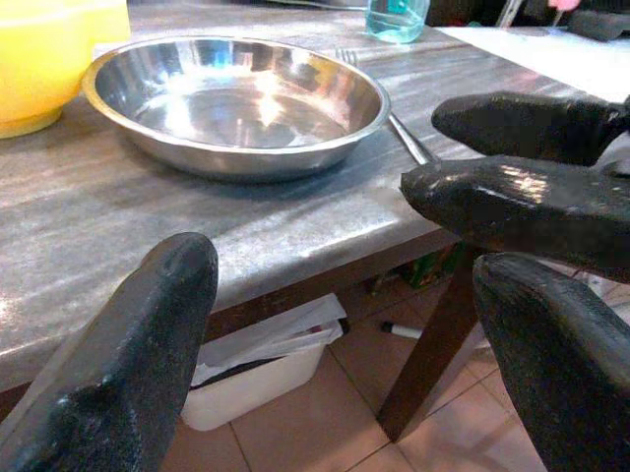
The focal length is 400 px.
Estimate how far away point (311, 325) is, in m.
0.701
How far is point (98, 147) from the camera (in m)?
0.210
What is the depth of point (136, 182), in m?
0.193
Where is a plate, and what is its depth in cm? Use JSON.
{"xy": [235, 103], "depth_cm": 25.9}
